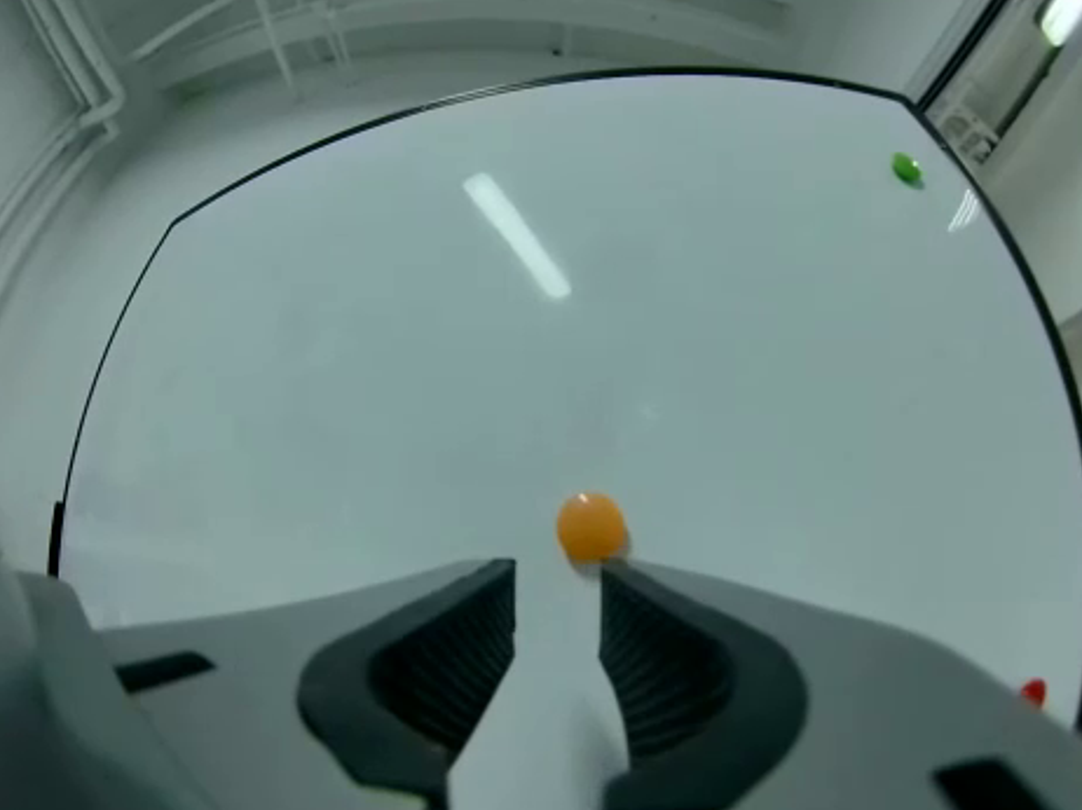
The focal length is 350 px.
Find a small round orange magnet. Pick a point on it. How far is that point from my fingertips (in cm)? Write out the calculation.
Where the fingertips would meet: pixel (533, 543), depth ≈ 10.7 cm
Small round orange magnet: pixel (589, 530), depth ≈ 14.8 cm
Forward = object depth − fingertip depth = 14.8 − 10.7 = 4.1 cm
Right of the fingertips ≈ 2.2 cm
Down from the fingertips ≈ 1.4 cm
Distance = √(forward² + right² + down²) = √(4.1² + 2.2² + 1.4²) = 4.9 cm
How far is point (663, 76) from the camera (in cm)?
29.0
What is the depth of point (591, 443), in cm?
16.5
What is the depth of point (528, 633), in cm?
13.6
